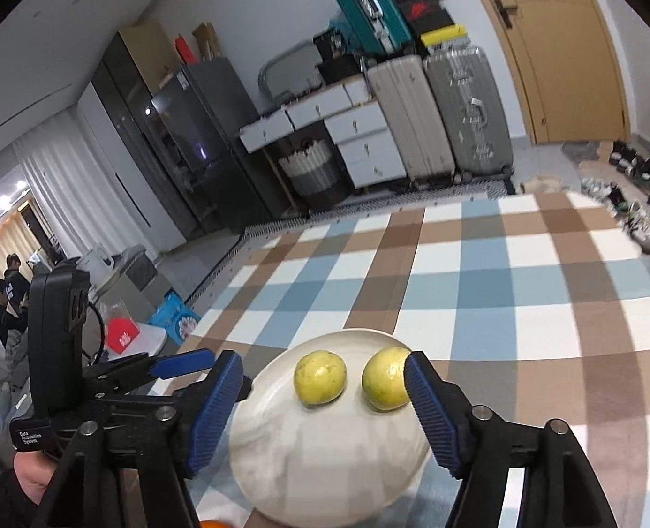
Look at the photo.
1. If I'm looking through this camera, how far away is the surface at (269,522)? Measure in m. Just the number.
0.17
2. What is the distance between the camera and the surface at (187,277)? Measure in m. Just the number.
2.31
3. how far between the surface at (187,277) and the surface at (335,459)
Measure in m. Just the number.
2.42
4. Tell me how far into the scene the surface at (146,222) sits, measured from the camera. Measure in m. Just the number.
2.93
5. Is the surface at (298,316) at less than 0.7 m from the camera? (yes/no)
yes
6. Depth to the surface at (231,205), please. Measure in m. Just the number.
2.23
